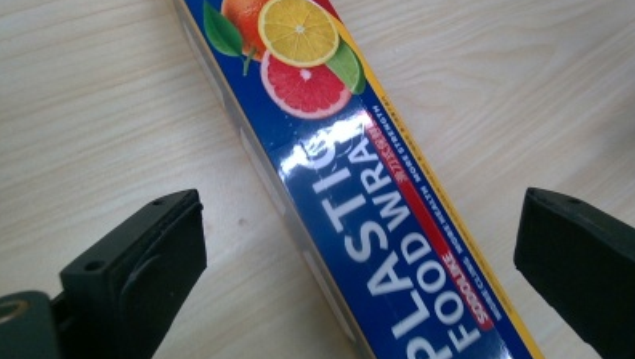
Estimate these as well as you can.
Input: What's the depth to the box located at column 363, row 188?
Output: 4.4 inches
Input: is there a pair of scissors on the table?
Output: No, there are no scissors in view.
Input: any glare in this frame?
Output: Yes, there's a bright reflection washing out a small patch of the printed surface.
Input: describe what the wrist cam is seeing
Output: A long blue box of plastic food wrap with citrus fruit printed on it lies diagonally on a light wood-grain surface, between two black gripper fingers.
